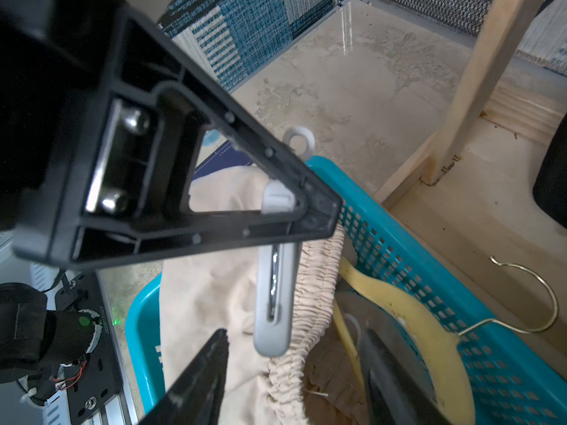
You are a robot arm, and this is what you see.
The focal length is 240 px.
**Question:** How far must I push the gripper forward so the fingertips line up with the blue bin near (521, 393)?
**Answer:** around 3.8 centimeters

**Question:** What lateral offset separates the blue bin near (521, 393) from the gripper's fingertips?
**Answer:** 16.3 centimeters to the right

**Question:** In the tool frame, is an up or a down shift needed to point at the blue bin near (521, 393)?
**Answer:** down

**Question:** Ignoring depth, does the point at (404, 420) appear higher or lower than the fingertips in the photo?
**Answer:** lower

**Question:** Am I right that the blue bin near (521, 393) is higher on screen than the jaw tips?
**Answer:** no

